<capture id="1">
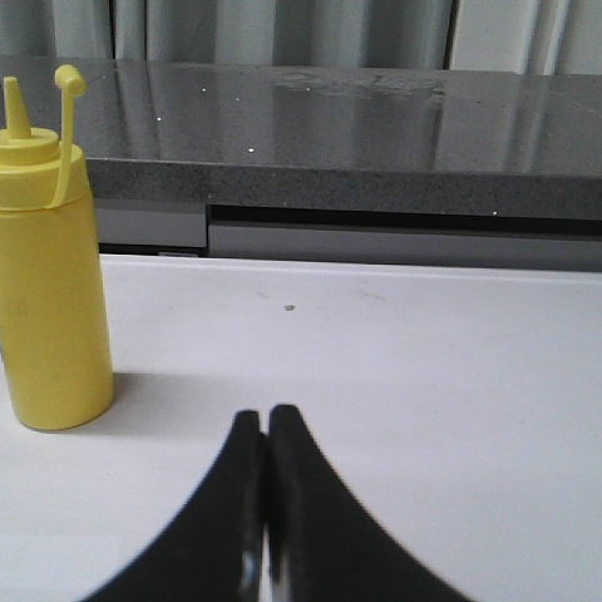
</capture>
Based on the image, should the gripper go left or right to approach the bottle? left
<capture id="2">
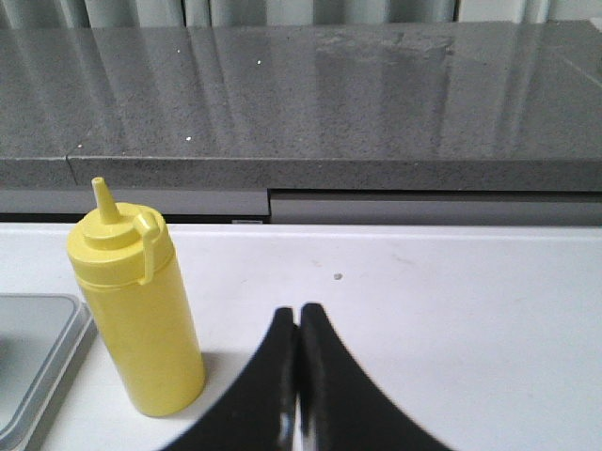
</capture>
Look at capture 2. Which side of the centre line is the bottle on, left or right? left
